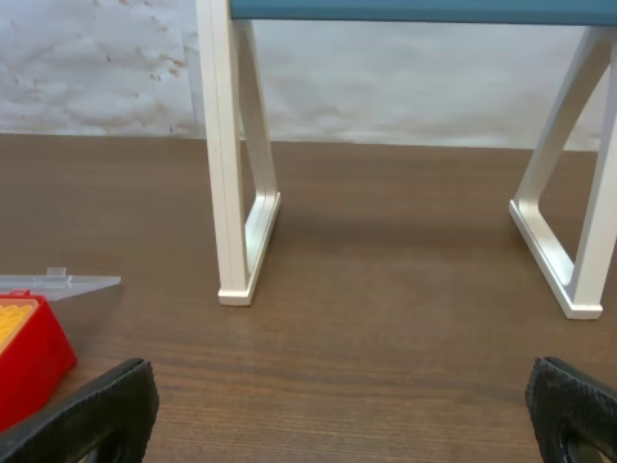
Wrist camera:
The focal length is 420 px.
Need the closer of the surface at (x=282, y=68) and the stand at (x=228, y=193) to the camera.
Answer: the stand at (x=228, y=193)
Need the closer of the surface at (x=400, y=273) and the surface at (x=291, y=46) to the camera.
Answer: the surface at (x=400, y=273)
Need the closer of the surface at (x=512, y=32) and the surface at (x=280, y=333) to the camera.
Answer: the surface at (x=280, y=333)
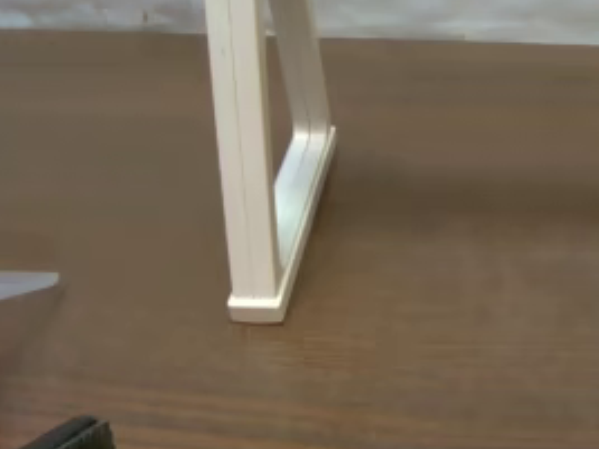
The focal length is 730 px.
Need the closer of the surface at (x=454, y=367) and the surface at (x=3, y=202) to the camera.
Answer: the surface at (x=454, y=367)
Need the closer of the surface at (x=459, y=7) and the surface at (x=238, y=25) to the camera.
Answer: the surface at (x=238, y=25)
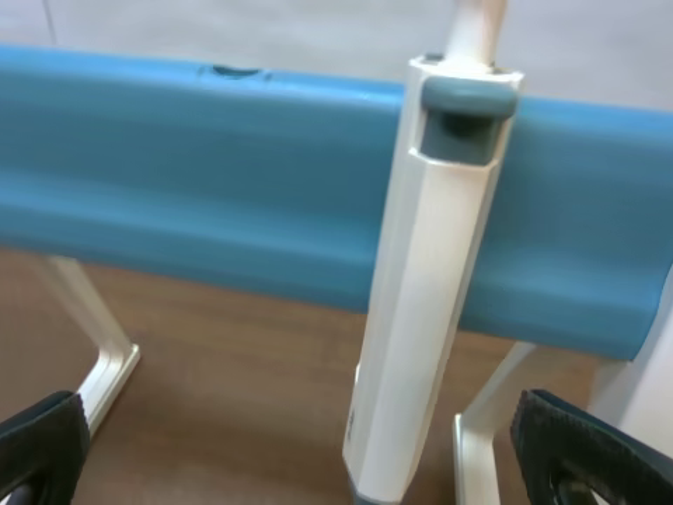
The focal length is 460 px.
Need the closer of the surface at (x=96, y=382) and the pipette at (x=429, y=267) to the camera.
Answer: the pipette at (x=429, y=267)
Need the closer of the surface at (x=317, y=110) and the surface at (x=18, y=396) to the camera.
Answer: the surface at (x=317, y=110)
